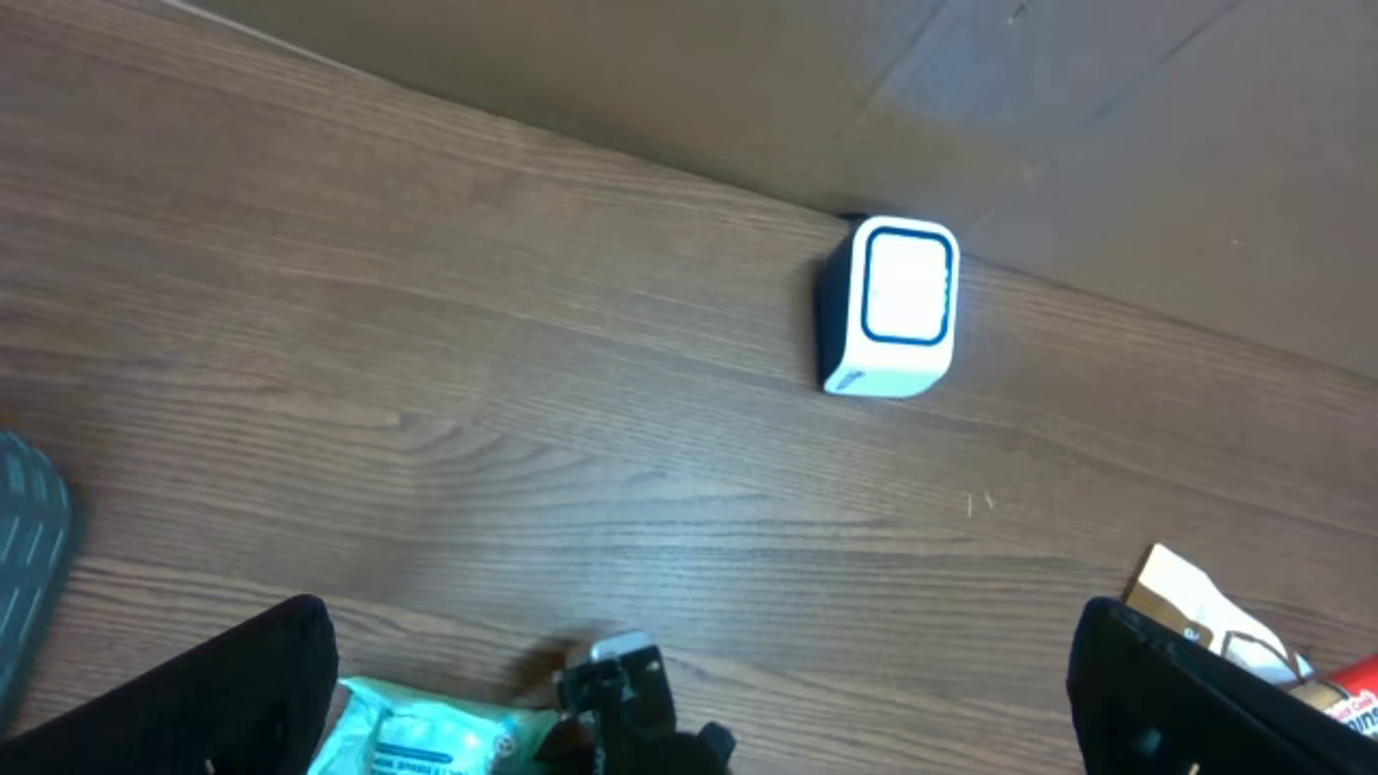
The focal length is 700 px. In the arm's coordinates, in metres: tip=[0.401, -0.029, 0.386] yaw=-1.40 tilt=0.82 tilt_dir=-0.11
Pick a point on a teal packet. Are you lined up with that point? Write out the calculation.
Teal packet: at (410, 733)
Spot straight below the gripper: (521, 623)
Offset right in the picture: about -0.059 m
Offset up in the picture: about -0.062 m
Picture right, in the arm's axes = (cos(yaw), sin(yaw)) = (cos(-1.40), sin(-1.40)) = (0.170, -0.985)
Picture up, in the arm's axes = (-sin(yaw), cos(yaw)) = (0.985, 0.170)
Move = offset right * picture right + offset up * picture up = -0.059 * (0.170, -0.985) + (-0.062) * (0.985, 0.170) = (-0.071, 0.048) m
New position = tip + move = (0.401, -0.029) + (-0.071, 0.048) = (0.330, 0.019) m
Distance to move = sqrt((-0.071)^2 + 0.048^2) = 0.086 m
Lined up (within 0.02 m)? 0.086 >= 0.02, so no
